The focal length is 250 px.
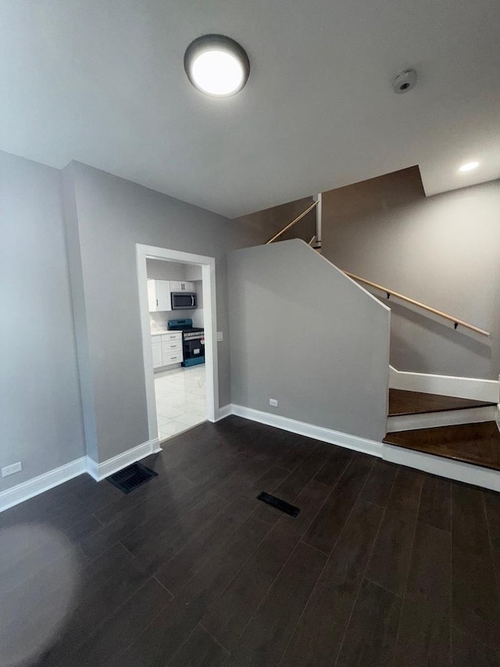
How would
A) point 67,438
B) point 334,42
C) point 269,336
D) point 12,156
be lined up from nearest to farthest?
point 334,42 → point 12,156 → point 67,438 → point 269,336

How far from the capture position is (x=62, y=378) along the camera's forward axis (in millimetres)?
2289

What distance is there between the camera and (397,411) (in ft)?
8.50

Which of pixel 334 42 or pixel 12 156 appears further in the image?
pixel 12 156

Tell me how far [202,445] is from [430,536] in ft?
6.95

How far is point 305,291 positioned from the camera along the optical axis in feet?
9.41

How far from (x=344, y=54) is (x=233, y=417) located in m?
3.55

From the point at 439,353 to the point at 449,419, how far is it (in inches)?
32.7

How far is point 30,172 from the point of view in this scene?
2053 millimetres

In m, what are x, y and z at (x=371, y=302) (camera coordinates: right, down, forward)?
(1.21, -0.31, 2.49)

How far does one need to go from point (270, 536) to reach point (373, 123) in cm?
288

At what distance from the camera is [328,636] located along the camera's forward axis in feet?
3.88

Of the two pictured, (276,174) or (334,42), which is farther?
(276,174)

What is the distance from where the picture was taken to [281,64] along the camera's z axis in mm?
1266

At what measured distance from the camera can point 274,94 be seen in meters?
1.44

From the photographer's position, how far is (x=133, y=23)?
1.07 meters

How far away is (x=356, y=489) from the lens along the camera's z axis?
213cm

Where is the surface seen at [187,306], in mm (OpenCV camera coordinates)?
(-1671, -706, 6645)

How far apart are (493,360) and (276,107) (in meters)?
3.32

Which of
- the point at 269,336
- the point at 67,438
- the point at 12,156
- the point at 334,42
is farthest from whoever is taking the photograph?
the point at 269,336

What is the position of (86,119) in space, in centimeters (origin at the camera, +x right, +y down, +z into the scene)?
(-106, -138, 162)

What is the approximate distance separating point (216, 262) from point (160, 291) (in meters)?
3.29

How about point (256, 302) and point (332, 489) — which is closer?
point (332, 489)
